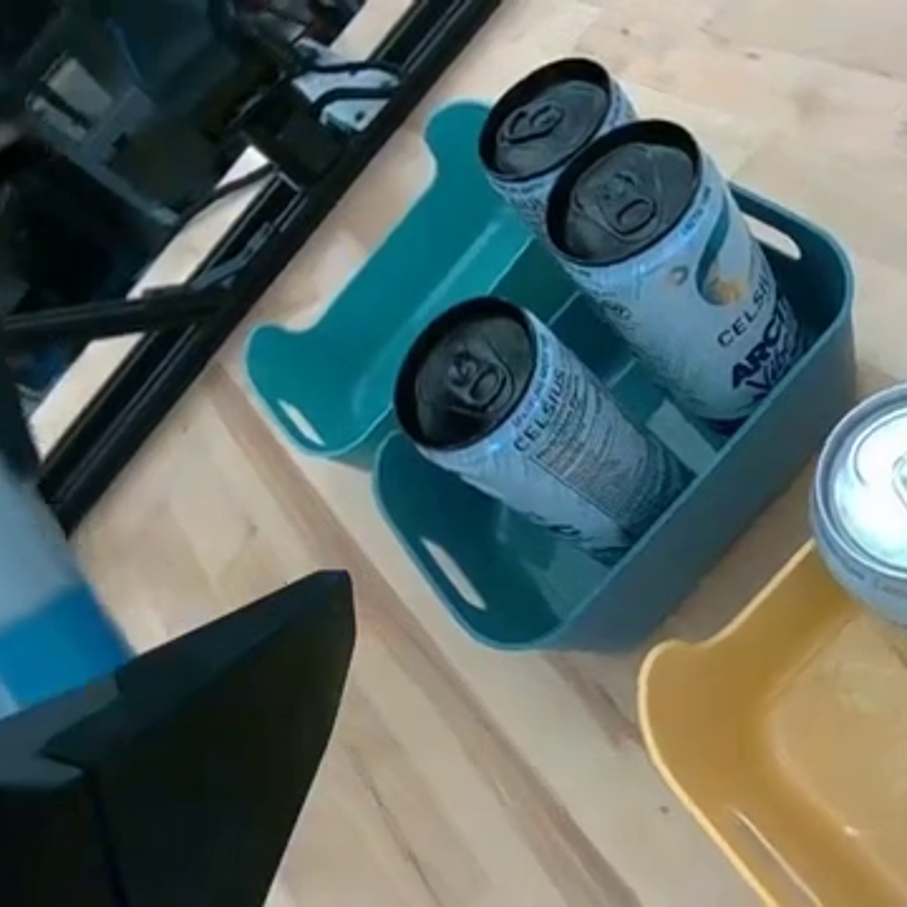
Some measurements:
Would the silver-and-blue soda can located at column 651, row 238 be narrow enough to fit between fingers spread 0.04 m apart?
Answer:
No.
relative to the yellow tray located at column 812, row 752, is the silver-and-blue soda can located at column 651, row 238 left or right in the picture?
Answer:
Left.
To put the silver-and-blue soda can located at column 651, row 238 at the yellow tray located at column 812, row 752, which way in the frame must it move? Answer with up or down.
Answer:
Down.
